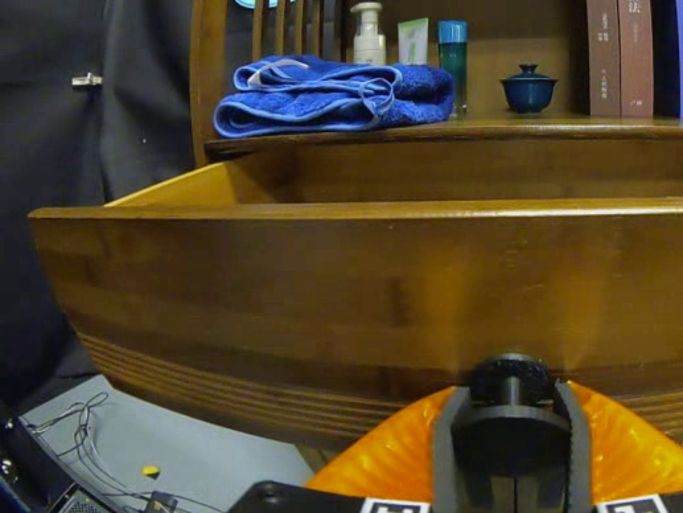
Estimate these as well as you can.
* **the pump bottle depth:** 50 cm
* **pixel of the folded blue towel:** <328, 94>
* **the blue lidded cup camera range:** 45 cm
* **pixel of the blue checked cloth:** not in the image
